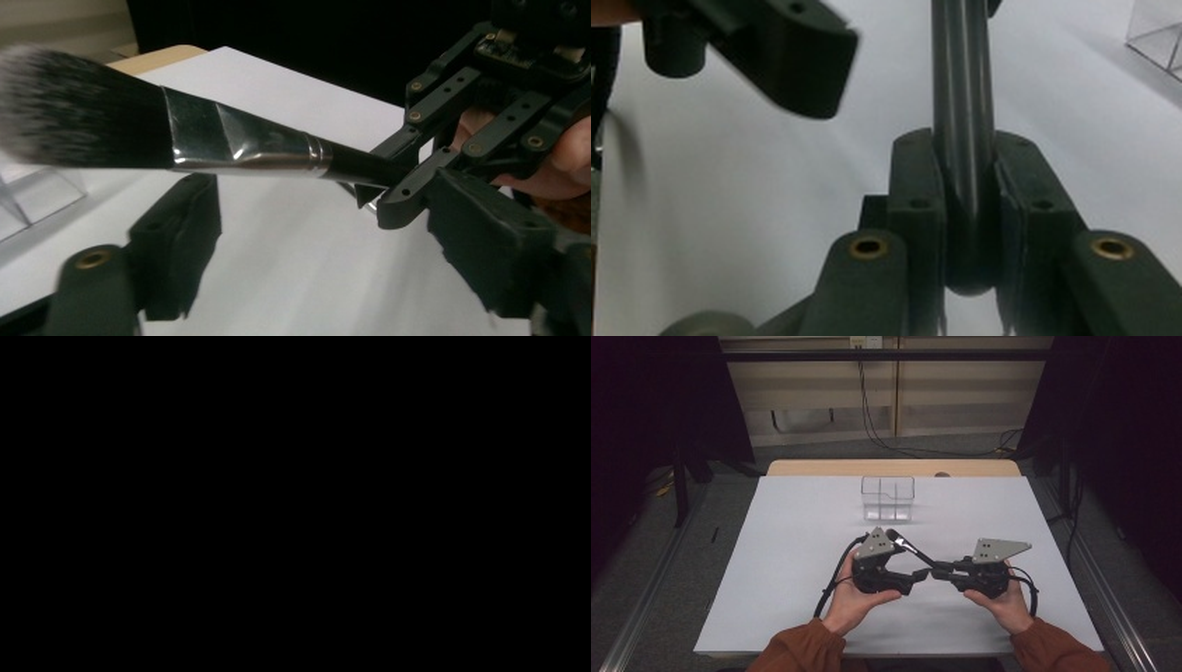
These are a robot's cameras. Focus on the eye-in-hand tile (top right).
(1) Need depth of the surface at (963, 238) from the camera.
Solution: About 0.086 meters
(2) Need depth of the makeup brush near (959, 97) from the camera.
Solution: About 0.092 meters
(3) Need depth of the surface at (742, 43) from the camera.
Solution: About 0.092 meters
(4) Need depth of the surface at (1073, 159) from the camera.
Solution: About 0.250 meters
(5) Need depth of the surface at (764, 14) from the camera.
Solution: About 0.084 meters
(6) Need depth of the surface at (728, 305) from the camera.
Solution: About 0.212 meters
